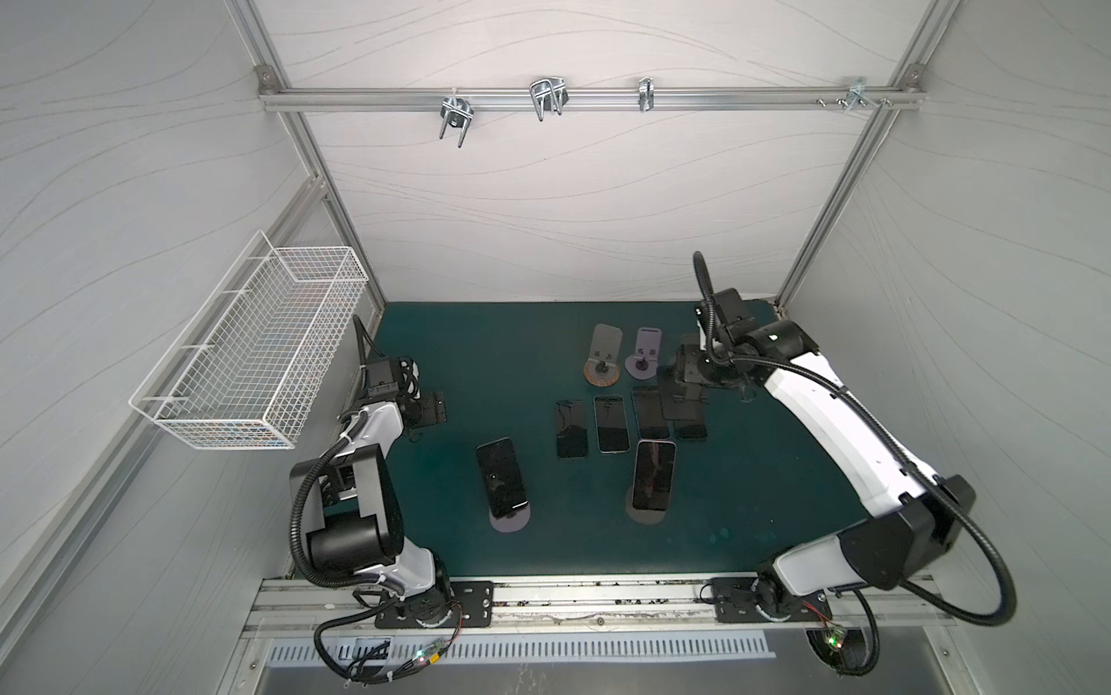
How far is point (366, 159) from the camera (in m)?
0.935
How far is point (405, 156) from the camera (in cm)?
93.4
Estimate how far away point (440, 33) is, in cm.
76.6
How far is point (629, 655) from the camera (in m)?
0.711
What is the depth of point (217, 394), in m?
0.646
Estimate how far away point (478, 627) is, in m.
0.726
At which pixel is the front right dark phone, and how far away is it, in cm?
(571, 428), 97.9 cm
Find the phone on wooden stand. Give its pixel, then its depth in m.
(614, 432), 0.968 m
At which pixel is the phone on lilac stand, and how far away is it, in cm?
(652, 420), 99.7 cm
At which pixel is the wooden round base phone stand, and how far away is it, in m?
(602, 368), 1.074 m
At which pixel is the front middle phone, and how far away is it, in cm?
(654, 468), 78.9 cm
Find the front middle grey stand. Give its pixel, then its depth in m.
(642, 515), 0.856 m
